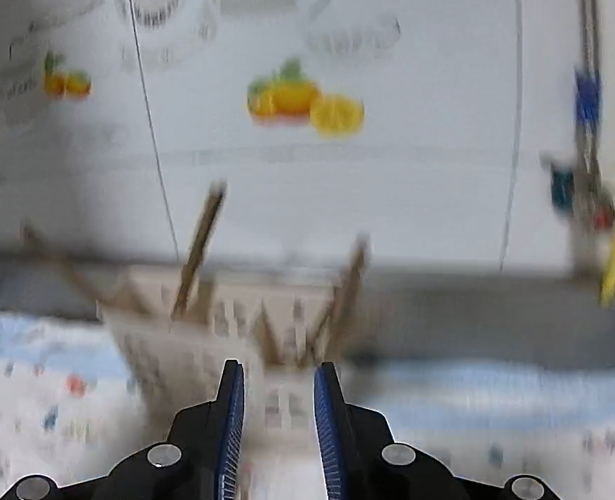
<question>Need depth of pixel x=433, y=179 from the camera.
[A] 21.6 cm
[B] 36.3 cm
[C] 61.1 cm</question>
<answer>B</answer>
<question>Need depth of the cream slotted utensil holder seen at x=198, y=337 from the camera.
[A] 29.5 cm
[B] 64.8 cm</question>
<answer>A</answer>
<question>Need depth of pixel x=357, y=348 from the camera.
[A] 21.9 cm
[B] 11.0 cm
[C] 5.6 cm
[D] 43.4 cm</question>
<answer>D</answer>
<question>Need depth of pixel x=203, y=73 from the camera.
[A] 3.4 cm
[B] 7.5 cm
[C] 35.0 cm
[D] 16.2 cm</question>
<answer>C</answer>
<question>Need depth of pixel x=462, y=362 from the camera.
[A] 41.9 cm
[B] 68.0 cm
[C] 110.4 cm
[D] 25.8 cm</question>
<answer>A</answer>
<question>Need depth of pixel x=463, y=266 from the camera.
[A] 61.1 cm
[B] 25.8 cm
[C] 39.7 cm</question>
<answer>C</answer>
